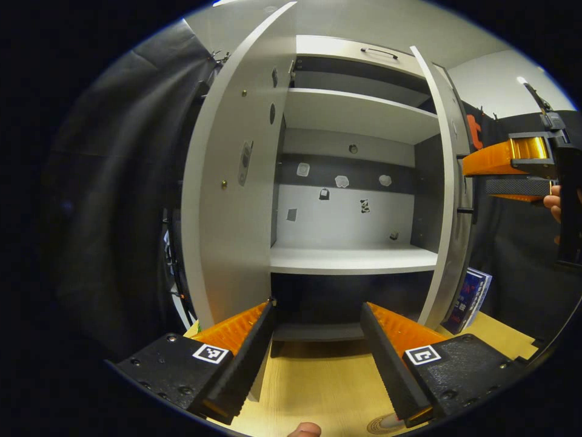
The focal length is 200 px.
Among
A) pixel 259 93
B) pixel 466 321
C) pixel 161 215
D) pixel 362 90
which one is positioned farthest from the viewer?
pixel 161 215

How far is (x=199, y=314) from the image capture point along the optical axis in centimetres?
11.9

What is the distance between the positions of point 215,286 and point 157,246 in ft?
2.151

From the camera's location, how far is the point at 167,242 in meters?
0.678

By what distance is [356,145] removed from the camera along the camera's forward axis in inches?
24.05

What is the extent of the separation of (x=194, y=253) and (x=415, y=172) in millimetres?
747

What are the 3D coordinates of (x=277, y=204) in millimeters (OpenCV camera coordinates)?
(-44, -54, 646)

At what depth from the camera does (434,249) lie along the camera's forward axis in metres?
0.461

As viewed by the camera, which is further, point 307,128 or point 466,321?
point 307,128

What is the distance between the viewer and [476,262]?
22.78 inches

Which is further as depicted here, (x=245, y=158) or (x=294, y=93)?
(x=294, y=93)

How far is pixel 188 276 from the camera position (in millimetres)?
115

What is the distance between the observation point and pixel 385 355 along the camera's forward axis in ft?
0.213

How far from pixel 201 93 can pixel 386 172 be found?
880mm

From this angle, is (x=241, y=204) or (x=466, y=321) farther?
(x=466, y=321)

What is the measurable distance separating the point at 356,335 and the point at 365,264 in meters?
0.187

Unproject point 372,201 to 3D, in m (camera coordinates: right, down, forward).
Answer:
(0.279, -0.069, 0.622)

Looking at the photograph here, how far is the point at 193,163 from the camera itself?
0.108 m

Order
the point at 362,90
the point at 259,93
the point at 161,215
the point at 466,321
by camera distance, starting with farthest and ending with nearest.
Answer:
the point at 161,215 > the point at 362,90 > the point at 466,321 > the point at 259,93

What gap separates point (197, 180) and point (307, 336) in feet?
1.285

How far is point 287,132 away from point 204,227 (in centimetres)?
61.8

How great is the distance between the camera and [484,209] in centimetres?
54.9

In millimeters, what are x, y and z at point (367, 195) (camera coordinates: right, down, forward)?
(258, -90, 622)
